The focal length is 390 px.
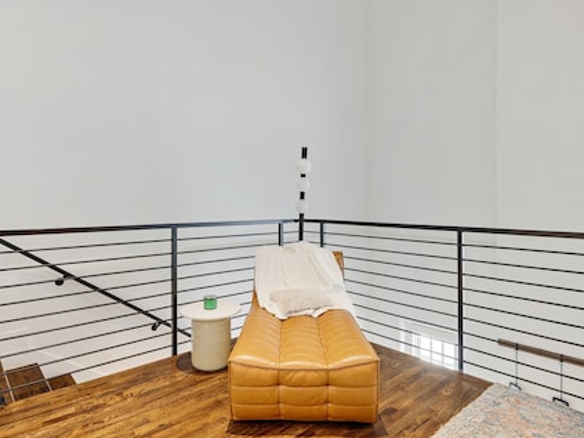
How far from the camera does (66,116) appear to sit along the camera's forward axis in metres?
2.98

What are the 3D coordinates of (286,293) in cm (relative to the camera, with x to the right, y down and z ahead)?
(-4, 48, 256)

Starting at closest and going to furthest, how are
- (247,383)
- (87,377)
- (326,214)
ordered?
(247,383) → (87,377) → (326,214)

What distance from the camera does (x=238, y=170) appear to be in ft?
13.1

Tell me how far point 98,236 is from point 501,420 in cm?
304

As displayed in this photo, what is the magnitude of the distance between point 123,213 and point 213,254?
38.2 inches

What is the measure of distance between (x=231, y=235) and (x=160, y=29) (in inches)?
79.4

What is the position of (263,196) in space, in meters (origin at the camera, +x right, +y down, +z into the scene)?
(-0.32, -0.24, 4.20)

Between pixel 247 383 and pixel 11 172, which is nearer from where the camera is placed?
pixel 247 383

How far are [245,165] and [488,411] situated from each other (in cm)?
290

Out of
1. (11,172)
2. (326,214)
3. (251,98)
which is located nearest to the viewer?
(11,172)

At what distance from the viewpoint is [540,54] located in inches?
142

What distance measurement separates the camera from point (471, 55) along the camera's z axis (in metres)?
4.19

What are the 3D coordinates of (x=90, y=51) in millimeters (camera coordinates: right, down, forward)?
(-1633, -1353, 3065)

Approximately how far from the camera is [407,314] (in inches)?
193

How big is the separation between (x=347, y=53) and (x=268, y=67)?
1.35 meters

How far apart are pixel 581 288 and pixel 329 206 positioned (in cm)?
258

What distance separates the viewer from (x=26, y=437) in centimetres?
189

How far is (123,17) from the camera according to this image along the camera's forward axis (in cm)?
321

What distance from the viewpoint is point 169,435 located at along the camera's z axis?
1.92 m

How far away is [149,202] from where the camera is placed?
11.2 feet

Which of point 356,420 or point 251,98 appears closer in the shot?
point 356,420

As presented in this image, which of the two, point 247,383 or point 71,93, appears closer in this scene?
point 247,383
